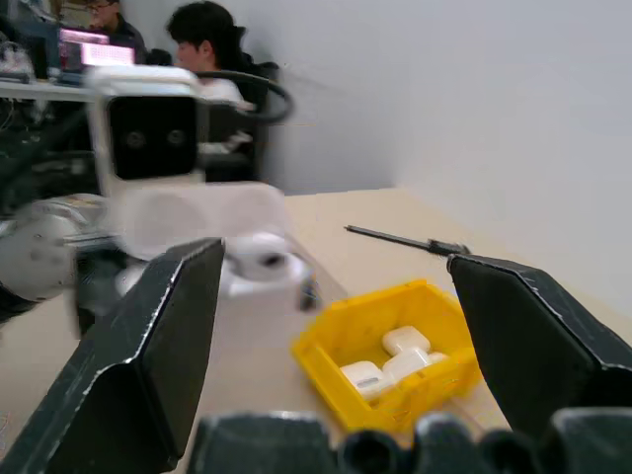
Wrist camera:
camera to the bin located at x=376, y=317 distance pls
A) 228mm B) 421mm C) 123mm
B
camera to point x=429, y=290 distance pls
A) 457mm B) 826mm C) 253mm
A
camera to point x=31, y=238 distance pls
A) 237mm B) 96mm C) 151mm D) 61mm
A
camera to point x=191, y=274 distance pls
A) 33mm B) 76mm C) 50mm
B
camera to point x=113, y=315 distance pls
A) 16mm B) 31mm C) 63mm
C
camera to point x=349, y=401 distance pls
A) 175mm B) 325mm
B
